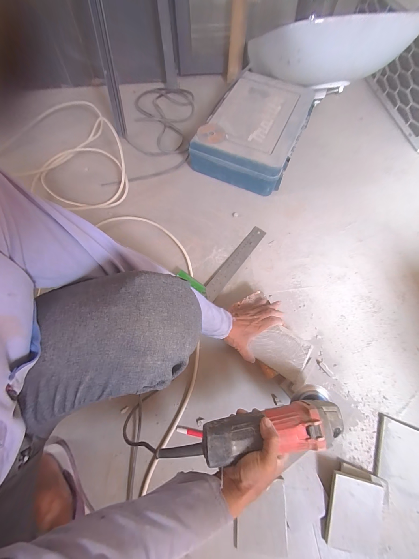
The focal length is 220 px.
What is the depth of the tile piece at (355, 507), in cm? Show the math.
Opposite edges: (360, 478), (351, 552)
Real span ≈ 14.4 cm
Apparent span = sqrt((360 - 351)^2 + (552 - 478)^2) = 75 px
Depth = focal length * real span / apparent span = 220 * 14.4 / 75 = 42.2 cm
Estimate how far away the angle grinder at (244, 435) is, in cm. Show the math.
Opposite edges: (202, 438), (341, 414)
Real span ≈ 23.4 cm
Apparent span = sqrt((341 - 202)^2 + (438 - 414)^2) = 141 px
Depth = focal length * real span / apparent span = 220 * 23.4 / 141 = 36.5 cm
